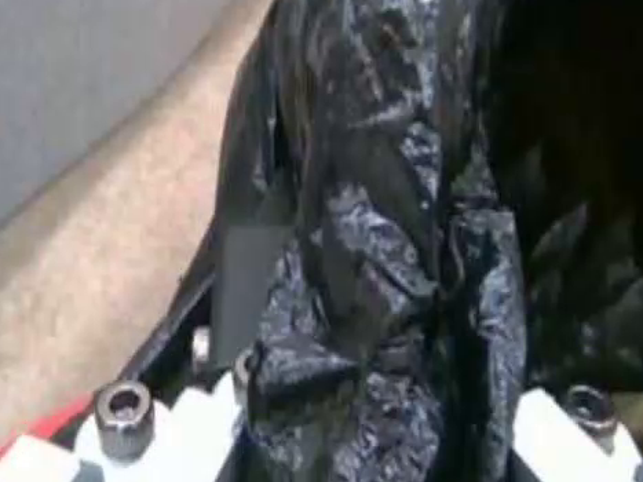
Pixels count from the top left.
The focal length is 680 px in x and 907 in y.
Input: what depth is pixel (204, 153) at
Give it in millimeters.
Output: 592 mm
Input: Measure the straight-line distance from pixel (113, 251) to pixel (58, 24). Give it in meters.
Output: 0.136 m
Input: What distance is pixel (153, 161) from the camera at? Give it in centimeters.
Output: 57.8 cm
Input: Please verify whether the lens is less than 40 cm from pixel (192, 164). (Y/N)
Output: N
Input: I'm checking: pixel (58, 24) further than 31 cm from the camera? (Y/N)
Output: Y
